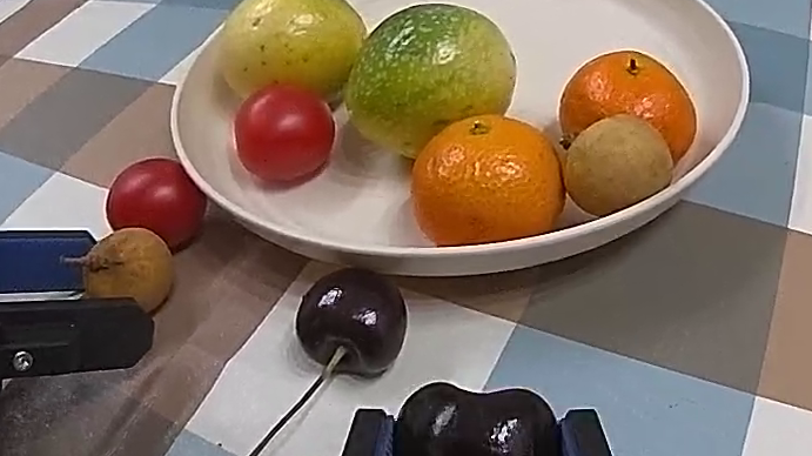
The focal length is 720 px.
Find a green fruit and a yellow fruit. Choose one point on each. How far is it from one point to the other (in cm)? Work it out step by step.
Green fruit: pixel (436, 67), depth ≈ 22.8 cm
Yellow fruit: pixel (129, 263), depth ≈ 21.2 cm
Difference across the image ≈ 11.7 cm
Depth difference = 22.8 - 21.2 = 1.6 cm
Straight-line distance = sqrt(difference across the image^2 + depth difference^2) = sqrt(11.7^2 + 1.6^2) = 11.8 cm
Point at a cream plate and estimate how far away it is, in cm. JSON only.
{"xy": [559, 4], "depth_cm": 33.6}
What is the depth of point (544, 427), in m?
0.126
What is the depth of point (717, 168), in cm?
26.1
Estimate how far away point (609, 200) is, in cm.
20.5
